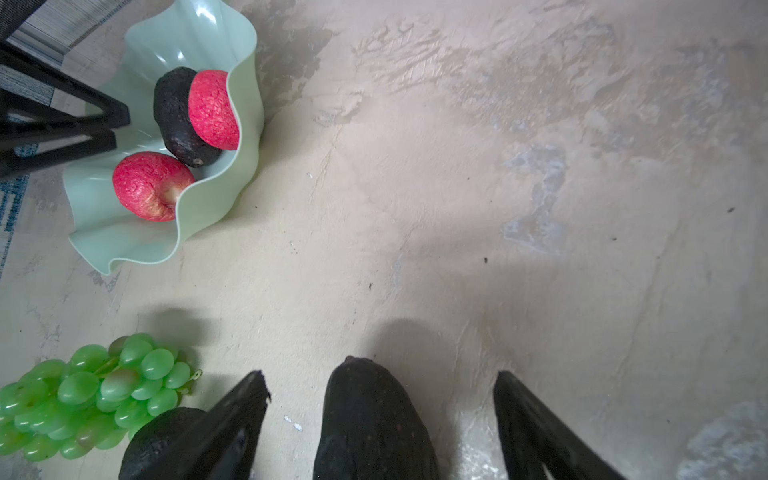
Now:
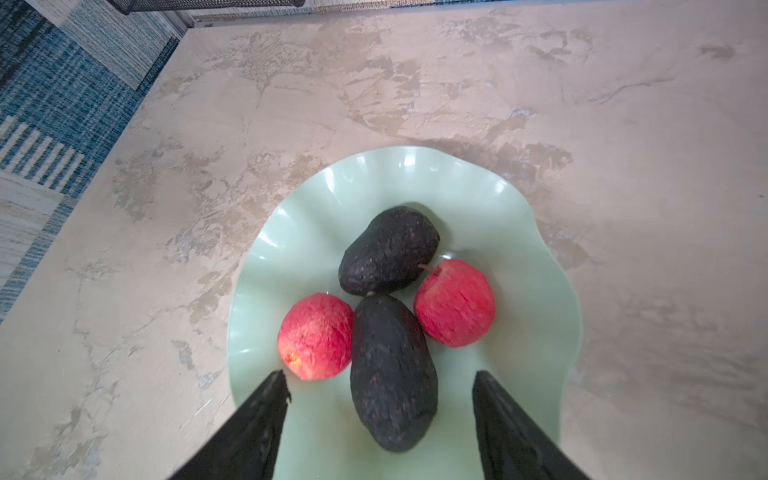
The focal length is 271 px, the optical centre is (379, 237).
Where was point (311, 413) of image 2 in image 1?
[147, 236]
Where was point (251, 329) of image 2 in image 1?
[94, 201]
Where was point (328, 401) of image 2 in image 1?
[166, 230]
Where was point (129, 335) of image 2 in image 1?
[62, 290]
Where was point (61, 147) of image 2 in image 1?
out of view
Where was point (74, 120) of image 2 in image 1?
out of view
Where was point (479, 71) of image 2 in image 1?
out of view
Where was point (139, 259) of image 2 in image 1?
[59, 237]
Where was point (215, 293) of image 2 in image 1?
hidden
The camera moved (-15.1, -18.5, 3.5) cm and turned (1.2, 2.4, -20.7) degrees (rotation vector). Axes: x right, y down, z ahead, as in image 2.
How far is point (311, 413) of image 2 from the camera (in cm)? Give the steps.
Match in image 1: (147, 236)
Lens distortion: small, but non-square pixels can throw off triangulation
Depth ≈ 19.1 cm
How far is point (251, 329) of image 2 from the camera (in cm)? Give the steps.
Match in image 1: (94, 201)
Lens distortion: small
Without the rotation = (94, 201) rotated by (-1.2, -2.4, 20.7) degrees = (103, 101)
Shift in y = 101 - 329 = -228 px
Pixels from centre = 101 - 237 = -136 px
Depth = (focal length · move down - pixels from centre · move ahead) / shift = (271 · (-18.5) - (-136) · 3.5) / (-228) = (-5013.5 - (-476)) / (-228) = -4537.5 / (-228) = 19.9 cm
